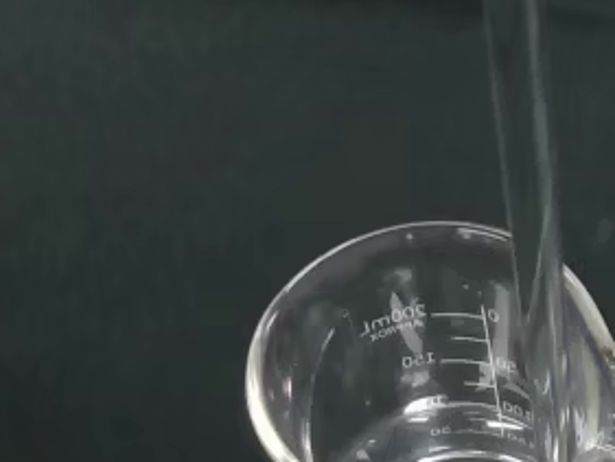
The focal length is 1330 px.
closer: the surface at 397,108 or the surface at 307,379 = The surface at 307,379.
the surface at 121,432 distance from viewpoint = 0.37 m.
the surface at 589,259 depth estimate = 0.38 m.
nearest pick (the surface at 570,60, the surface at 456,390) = The surface at 456,390.
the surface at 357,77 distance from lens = 0.45 m.
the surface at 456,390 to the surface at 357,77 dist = 0.17 m.
